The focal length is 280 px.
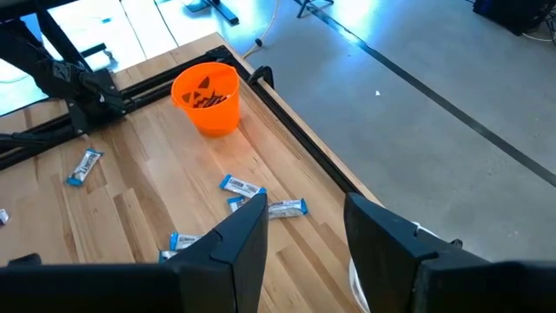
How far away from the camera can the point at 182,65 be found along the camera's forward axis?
80.4 cm

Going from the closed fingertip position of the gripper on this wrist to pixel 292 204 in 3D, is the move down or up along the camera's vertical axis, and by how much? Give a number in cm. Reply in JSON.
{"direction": "down", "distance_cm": 7.5}

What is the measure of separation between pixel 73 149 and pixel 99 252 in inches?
11.36

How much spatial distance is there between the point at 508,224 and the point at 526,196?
0.218 m

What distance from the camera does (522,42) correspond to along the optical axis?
2178mm

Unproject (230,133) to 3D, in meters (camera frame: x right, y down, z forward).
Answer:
(-0.128, -0.055, 0.677)

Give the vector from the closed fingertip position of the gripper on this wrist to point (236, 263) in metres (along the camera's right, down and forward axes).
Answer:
(-0.021, 0.005, -0.049)

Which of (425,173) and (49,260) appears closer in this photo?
(49,260)

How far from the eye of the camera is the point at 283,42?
2.309 m

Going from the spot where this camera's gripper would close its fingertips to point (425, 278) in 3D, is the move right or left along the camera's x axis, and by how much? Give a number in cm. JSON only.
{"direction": "right", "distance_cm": 1.8}

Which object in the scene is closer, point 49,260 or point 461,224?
point 49,260

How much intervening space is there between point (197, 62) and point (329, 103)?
48.70 inches

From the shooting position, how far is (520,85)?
1.919 meters

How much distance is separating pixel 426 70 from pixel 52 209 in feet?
7.313

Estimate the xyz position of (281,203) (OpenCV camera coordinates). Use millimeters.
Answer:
(-4, 93, 553)

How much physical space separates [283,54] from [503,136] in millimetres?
1586

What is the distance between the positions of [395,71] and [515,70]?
2.790 ft

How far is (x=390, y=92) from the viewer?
193.3cm

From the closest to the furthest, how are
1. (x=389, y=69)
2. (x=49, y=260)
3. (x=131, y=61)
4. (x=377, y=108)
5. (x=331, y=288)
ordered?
(x=331, y=288) < (x=49, y=260) < (x=377, y=108) < (x=389, y=69) < (x=131, y=61)

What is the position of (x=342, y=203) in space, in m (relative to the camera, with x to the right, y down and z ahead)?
(0.118, 0.095, 0.565)

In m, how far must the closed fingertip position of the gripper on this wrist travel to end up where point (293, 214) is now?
0.447

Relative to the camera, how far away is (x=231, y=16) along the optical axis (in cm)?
248.1

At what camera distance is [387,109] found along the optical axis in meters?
1.853

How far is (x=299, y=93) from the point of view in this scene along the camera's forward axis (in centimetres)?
196.9

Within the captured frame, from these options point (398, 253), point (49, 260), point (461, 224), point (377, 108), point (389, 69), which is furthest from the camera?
point (389, 69)

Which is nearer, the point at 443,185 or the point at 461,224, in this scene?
the point at 461,224

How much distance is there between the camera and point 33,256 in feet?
1.511
